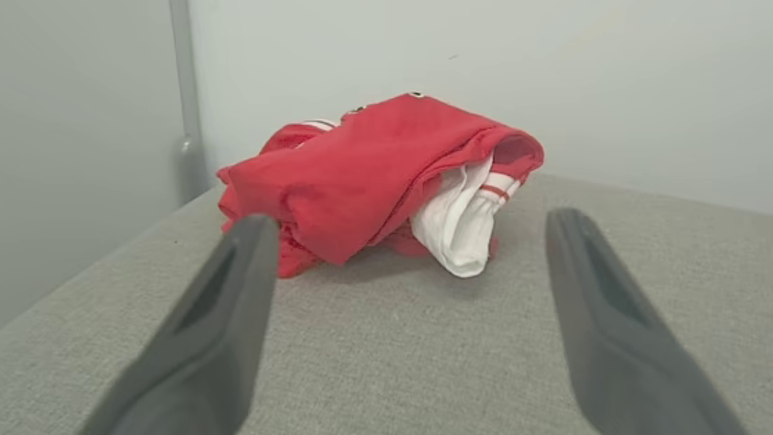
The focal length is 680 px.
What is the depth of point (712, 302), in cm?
37.7
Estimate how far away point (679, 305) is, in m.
0.373
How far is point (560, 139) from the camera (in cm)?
72.7
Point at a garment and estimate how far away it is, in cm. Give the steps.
Pixel: (345, 179)
Edges: (227, 185), (518, 185)
Apparent size = 518 − 227 = 291 px
Actual size ≈ 16.0 cm
Distance = focal length × actual size / apparent size = 680 × 16.0 / 291 = 37.4 cm
